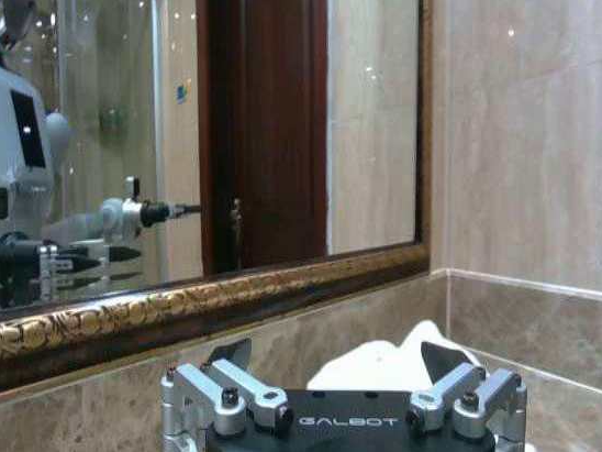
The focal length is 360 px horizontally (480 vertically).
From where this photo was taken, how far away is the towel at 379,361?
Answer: 416 millimeters.
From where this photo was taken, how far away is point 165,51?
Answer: 1849 millimeters.
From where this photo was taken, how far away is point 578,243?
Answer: 587 millimeters.
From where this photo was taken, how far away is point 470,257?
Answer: 727 millimeters.
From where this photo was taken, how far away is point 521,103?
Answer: 652 millimeters.
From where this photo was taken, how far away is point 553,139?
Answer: 614 millimeters.
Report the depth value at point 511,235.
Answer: 668 millimeters or so.
